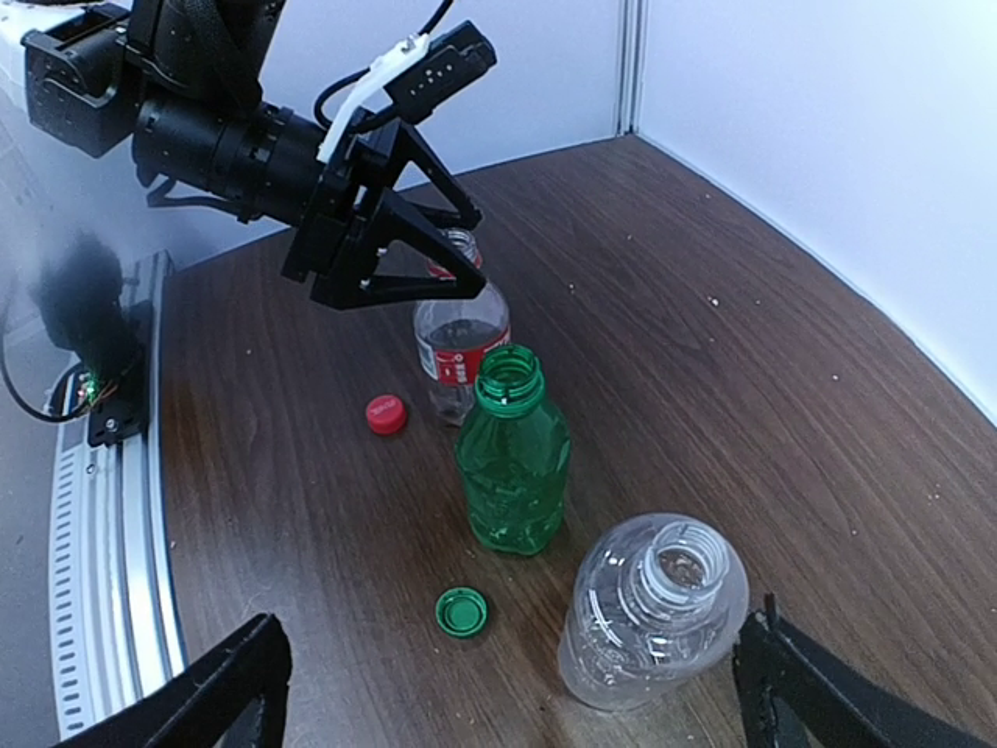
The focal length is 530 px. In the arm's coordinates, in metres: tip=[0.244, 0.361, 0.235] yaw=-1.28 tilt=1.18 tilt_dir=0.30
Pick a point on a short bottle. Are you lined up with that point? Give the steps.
Short bottle: pixel (458, 331)
Where the gripper would land if it went straight down: (527, 736)
Gap right in the picture: about -0.034 m
Gap up in the picture: about 0.213 m
Picture right, in the arm's axes = (cos(yaw), sin(yaw)) = (cos(-1.28), sin(-1.28)) = (0.287, -0.958)
Picture up, in the arm's axes = (-sin(yaw), cos(yaw)) = (0.958, 0.287)
Move = gap right * picture right + gap up * picture up = -0.034 * (0.287, -0.958) + 0.213 * (0.958, 0.287) = (0.194, 0.094) m
Target = tip + move = (0.244, 0.361) + (0.194, 0.094) = (0.438, 0.455) m
Distance to move = sqrt(0.194^2 + 0.094^2) = 0.216 m
Lined up (within 0.02 m)? 0.216 >= 0.02, so no
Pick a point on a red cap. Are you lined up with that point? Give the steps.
Red cap: pixel (385, 412)
Where the gripper would land if it went straight down: (527, 736)
Gap right in the picture: about -0.102 m
Gap up in the picture: about 0.227 m
Picture right, in the arm's axes = (cos(yaw), sin(yaw)) = (cos(-1.28), sin(-1.28)) = (0.287, -0.958)
Picture up, in the arm's axes = (-sin(yaw), cos(yaw)) = (0.958, 0.287)
Move = gap right * picture right + gap up * picture up = -0.102 * (0.287, -0.958) + 0.227 * (0.958, 0.287) = (0.188, 0.163) m
Target = tip + move = (0.244, 0.361) + (0.188, 0.163) = (0.432, 0.524) m
Distance to move = sqrt(0.188^2 + 0.163^2) = 0.249 m
Lined up (within 0.02 m)? 0.249 >= 0.02, so no
